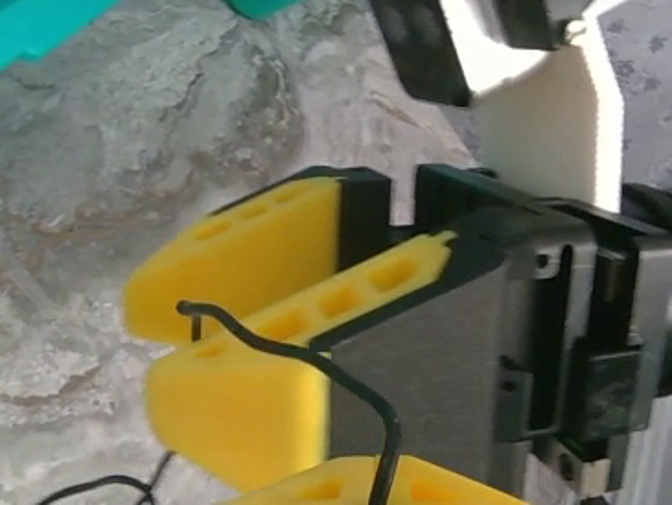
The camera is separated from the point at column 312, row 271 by 0.193 meters.
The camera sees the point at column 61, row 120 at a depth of 0.326 meters.
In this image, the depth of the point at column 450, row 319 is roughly 0.126 meters.
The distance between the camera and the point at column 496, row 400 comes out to 0.135 meters.
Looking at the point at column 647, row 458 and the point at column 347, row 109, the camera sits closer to the point at column 347, row 109.
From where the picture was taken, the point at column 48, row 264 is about 0.297 meters away.
